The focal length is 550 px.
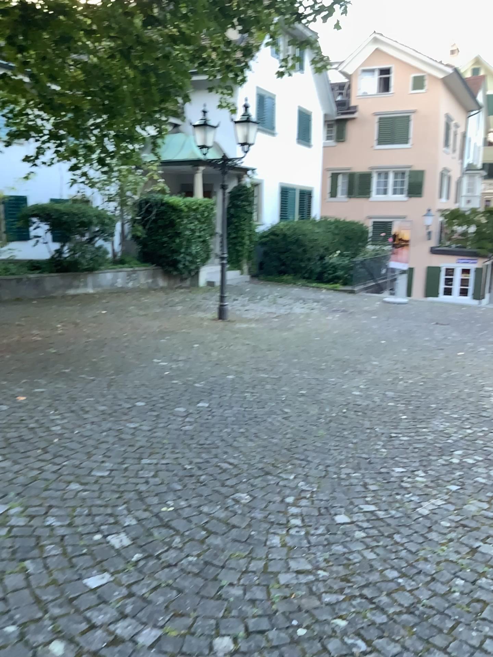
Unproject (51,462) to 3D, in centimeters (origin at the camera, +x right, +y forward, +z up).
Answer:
(-118, 333, -85)

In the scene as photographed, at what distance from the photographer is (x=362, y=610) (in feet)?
6.84

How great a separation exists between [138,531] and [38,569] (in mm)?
486

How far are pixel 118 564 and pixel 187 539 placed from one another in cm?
36

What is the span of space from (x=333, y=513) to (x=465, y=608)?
840mm

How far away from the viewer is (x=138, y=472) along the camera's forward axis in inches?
129

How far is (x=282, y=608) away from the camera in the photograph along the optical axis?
6.86ft

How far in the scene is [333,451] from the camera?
3.84 m

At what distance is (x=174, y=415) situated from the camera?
4.42 meters

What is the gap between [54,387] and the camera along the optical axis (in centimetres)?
489

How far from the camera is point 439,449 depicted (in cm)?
396

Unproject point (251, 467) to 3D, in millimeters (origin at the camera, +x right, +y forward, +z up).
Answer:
(39, 3475, -922)

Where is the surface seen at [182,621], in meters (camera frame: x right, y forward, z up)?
(-0.23, 2.00, -1.09)

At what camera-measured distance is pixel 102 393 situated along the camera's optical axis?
4.86 m

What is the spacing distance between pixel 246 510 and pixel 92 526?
2.55 feet

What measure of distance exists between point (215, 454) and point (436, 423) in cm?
200

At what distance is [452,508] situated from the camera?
3.01 meters
